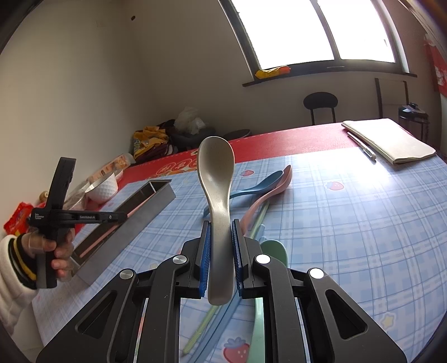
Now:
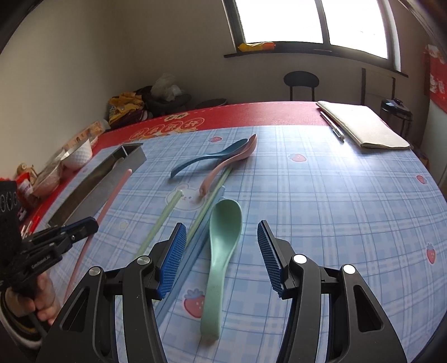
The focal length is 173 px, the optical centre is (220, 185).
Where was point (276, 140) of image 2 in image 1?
[310, 169]
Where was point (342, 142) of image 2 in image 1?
[374, 162]
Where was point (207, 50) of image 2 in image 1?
[225, 81]
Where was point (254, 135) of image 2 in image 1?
[289, 167]
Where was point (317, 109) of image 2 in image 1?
[343, 130]
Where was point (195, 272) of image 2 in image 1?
[237, 320]
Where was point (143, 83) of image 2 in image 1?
[165, 118]
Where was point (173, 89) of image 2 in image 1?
[197, 122]
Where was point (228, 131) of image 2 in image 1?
[260, 163]
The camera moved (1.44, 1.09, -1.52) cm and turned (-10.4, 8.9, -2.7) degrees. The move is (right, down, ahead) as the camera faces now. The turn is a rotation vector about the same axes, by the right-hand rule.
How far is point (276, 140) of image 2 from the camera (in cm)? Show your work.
In image 1: (310, 169)
Lens distortion: too large to triangulate
Depth by eye ≈ 31.4 cm
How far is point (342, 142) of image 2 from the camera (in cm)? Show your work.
In image 1: (374, 162)
Lens distortion: too large to triangulate
Depth by eye ≈ 26.8 cm
